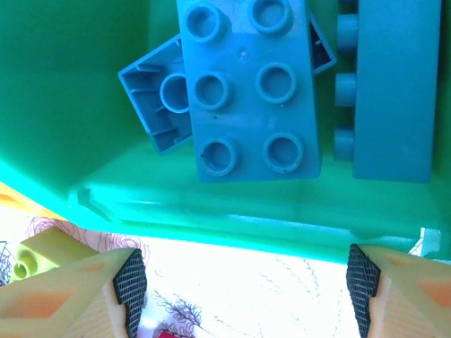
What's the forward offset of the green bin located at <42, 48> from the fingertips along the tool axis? 2 centimetres
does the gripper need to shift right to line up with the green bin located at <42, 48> nope
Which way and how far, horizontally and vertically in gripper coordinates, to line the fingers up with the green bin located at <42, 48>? 5 centimetres to the left, 5 centimetres up
